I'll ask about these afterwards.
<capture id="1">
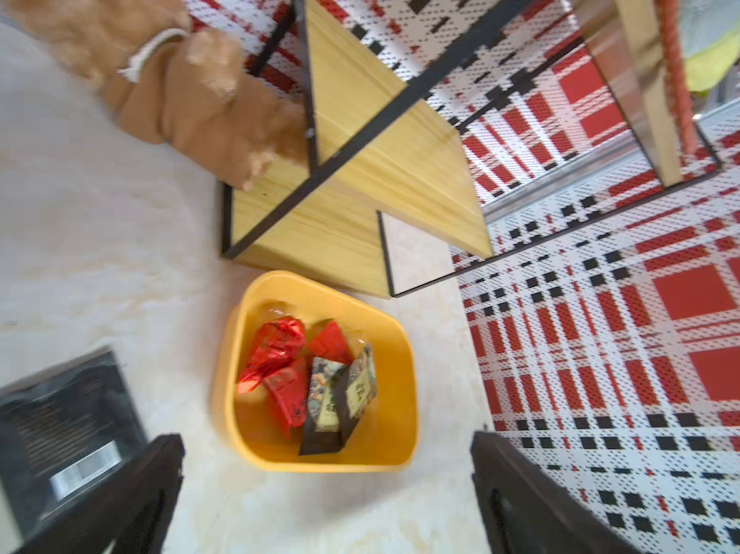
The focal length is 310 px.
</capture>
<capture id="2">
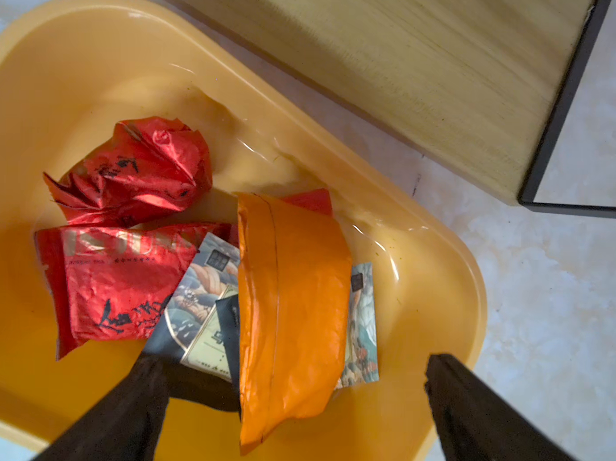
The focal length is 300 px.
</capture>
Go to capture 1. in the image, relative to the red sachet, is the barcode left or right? left
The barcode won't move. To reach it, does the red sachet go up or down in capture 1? down
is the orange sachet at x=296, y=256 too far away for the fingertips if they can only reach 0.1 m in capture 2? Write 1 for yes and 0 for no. 0
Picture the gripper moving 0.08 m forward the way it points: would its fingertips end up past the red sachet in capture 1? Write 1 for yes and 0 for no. 0
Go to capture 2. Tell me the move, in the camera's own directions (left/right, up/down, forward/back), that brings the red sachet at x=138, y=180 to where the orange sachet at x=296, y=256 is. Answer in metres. right 0.072, down 0.034, forward 0.008
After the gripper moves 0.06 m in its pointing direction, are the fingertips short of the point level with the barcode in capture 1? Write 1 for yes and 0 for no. 1
